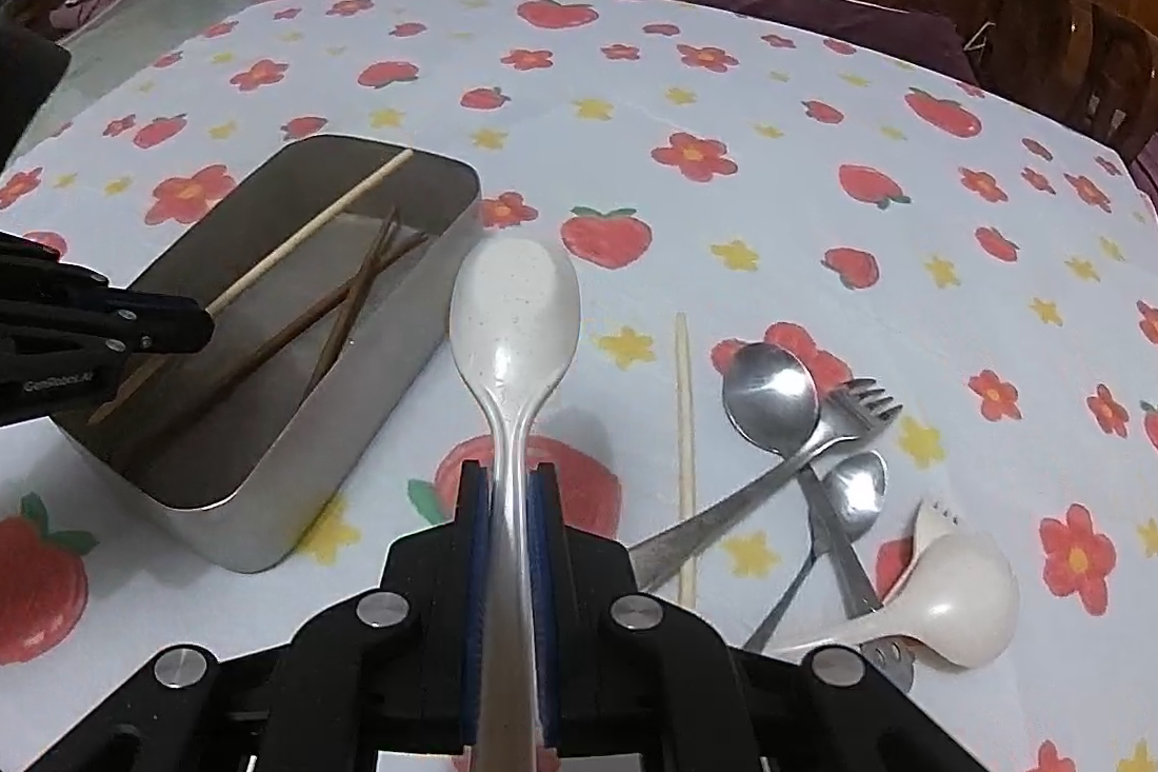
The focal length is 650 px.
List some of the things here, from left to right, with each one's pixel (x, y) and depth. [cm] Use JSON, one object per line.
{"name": "rectangular metal container", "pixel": [243, 480], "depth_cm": 25.3}
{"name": "metal spoon", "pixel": [764, 406], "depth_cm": 25.6}
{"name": "metal fork", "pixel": [855, 412], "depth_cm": 24.5}
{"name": "metal spoon", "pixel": [856, 488], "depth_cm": 22.2}

